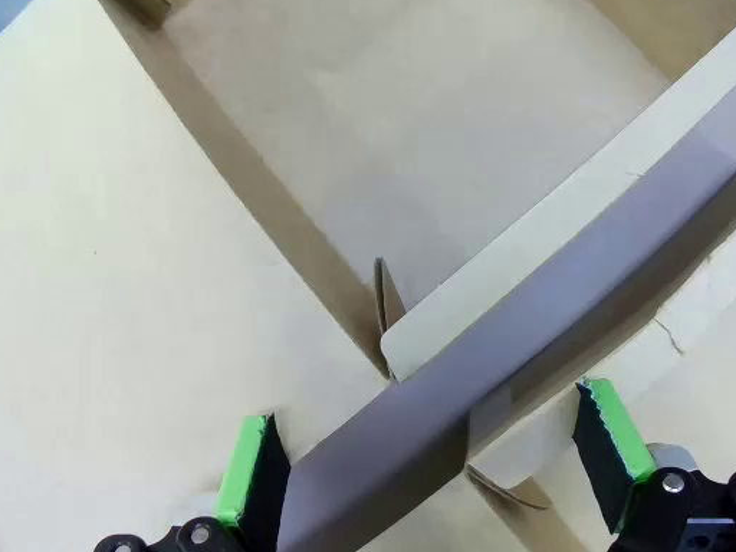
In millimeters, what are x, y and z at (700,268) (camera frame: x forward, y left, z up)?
(136, -101, 2)

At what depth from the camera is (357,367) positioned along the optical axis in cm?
15.5

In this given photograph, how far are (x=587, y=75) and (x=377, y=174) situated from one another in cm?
11.6

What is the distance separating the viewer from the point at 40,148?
0.170 m

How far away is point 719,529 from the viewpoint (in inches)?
3.09

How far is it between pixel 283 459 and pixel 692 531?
0.107m

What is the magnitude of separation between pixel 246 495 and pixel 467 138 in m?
0.188

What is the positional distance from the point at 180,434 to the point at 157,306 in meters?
0.042

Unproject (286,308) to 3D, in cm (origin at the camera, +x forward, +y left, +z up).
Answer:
(16.0, 2.5, -1.0)

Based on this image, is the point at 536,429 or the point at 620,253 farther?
the point at 620,253

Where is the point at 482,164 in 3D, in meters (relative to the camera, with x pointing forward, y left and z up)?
(0.235, -0.053, 0.052)

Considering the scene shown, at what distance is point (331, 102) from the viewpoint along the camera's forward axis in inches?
9.84

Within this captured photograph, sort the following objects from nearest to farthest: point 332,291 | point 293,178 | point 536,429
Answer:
point 536,429
point 332,291
point 293,178

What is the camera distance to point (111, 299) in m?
0.161

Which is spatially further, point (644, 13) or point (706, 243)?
point (644, 13)

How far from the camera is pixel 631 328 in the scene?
0.484 feet

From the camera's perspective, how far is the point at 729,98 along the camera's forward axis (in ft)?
0.709

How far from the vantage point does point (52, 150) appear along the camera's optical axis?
17.0 centimetres

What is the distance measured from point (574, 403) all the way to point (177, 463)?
0.124 meters

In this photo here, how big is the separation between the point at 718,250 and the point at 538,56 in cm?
14.3

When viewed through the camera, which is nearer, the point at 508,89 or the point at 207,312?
the point at 207,312

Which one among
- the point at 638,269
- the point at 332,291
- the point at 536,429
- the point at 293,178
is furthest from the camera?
the point at 293,178

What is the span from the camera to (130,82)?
0.576ft
